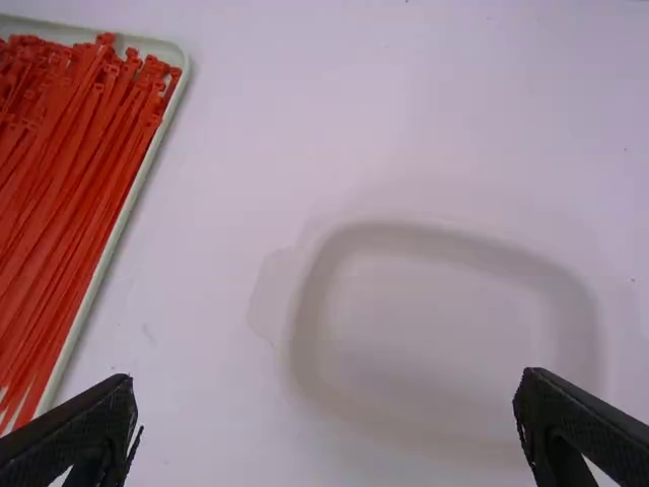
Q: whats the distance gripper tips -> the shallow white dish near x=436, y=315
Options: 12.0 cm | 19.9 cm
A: 19.9 cm
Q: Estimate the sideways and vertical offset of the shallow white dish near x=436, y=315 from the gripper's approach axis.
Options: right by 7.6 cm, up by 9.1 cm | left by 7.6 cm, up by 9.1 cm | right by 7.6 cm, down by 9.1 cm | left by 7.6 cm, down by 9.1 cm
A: right by 7.6 cm, down by 9.1 cm
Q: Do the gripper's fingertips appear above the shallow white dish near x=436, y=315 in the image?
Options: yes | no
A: no
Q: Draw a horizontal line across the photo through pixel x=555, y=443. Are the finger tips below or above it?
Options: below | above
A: above
